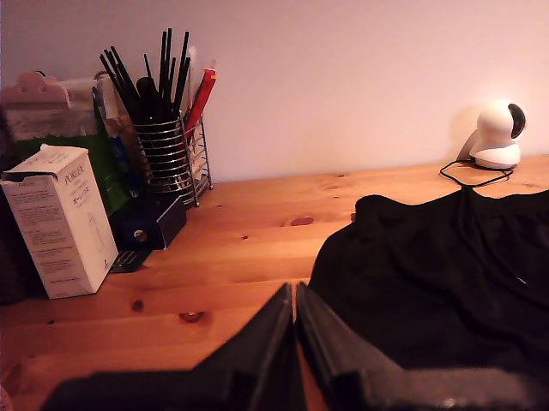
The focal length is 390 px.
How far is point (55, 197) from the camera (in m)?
0.41
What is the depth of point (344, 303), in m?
0.38
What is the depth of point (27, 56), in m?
0.66
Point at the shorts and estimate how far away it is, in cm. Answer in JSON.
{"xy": [446, 274], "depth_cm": 40.9}
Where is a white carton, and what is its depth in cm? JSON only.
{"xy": [60, 223], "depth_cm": 41.7}
